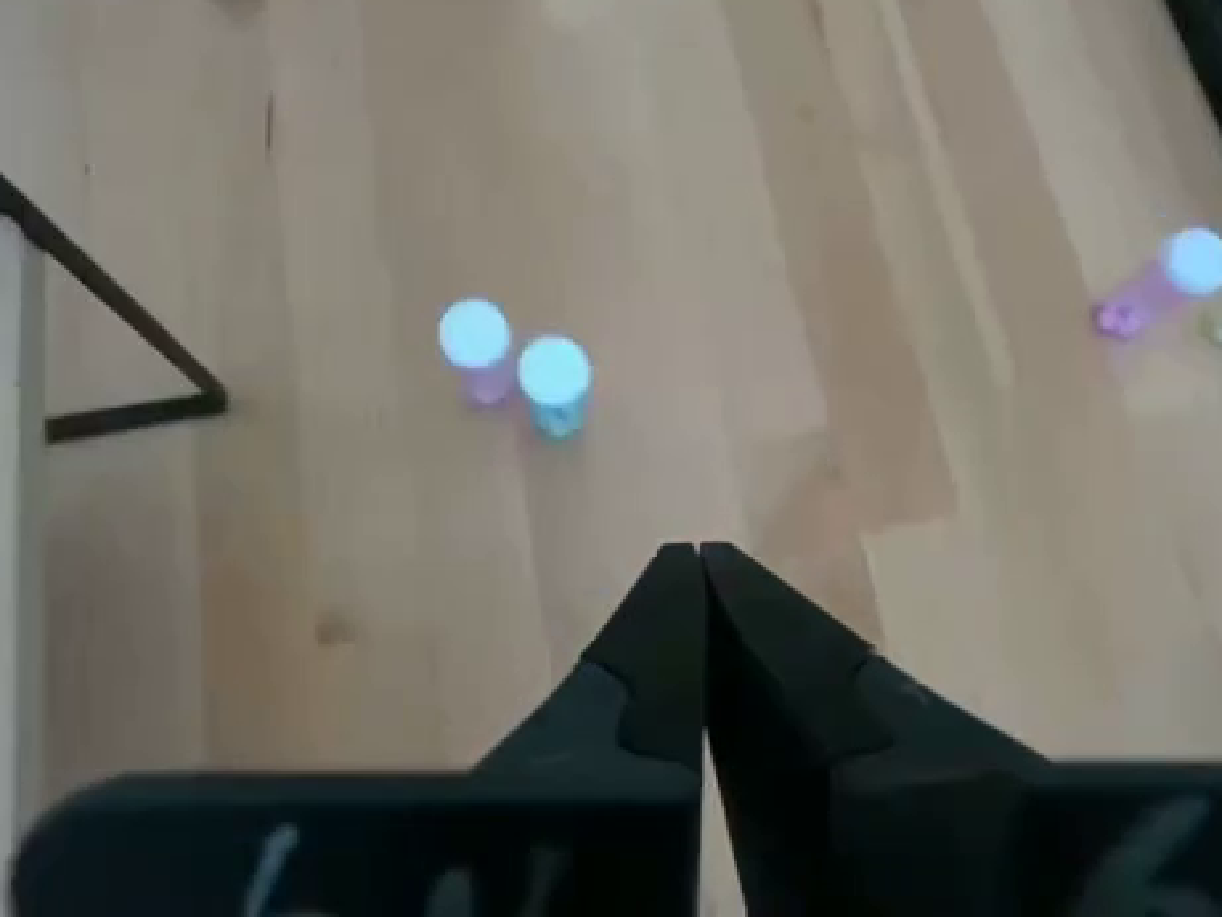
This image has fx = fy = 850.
Query: To switch this shot from landscape to portrait, suppose you rotate it a quarter turn to the left, counterclockwise. Would the whitish cap seen at (470,324) then sit above or below the pink bottle seen at (1188,271)?
Result: below
Query: If the arm reached for the image centre instead of the pink bottle seen at (1188,271), which way would it need to shift to reach the pink bottle seen at (1188,271), left or right?
Result: right
